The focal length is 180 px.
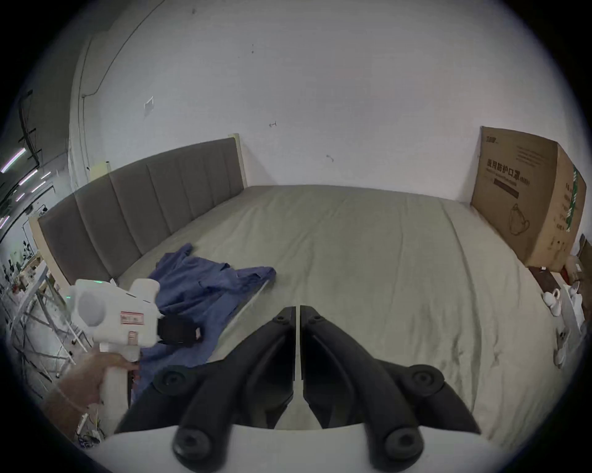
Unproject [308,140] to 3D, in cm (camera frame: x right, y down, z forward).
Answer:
(7.3, -54.4, 89.6)

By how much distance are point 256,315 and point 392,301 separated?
0.266m

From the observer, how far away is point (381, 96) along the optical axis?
2.063ft

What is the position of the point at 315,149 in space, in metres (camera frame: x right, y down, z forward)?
(0.110, -0.494, 0.912)

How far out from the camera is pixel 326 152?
900 millimetres

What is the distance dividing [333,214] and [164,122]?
1.732 m

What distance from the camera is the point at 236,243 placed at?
1.748ft

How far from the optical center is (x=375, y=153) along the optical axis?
81.1 cm

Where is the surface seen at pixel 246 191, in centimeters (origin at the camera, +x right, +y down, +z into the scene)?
(-30.8, -28.0, 103.6)

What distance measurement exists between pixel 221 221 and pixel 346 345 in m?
0.720

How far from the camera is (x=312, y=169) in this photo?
98.2 cm

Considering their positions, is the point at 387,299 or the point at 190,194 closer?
the point at 387,299

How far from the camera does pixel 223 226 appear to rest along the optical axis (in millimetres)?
644

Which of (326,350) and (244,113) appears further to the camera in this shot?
(244,113)

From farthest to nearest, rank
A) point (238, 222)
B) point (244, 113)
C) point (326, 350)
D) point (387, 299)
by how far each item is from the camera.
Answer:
point (244, 113), point (238, 222), point (387, 299), point (326, 350)

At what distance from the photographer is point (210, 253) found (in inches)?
19.60

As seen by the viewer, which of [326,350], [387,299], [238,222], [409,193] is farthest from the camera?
[409,193]

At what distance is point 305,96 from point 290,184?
548 mm

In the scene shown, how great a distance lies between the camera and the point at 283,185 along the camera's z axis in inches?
41.44

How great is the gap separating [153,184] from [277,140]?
0.725m

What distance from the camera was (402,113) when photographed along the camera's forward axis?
637 millimetres

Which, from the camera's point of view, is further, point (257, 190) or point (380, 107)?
point (257, 190)

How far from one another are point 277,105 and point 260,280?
0.971 m
